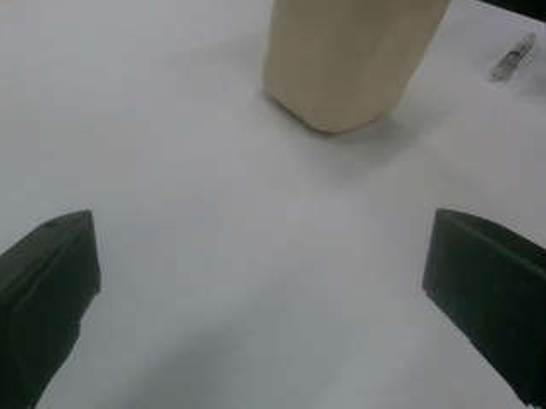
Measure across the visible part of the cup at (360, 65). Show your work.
True span: about 9.7 cm
Edge pixels: (265, 65), (418, 65)
Span in pixels = 418 - 265 = 153 px
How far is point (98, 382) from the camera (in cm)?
13.4
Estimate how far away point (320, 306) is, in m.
0.16
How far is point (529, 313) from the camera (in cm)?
6.4
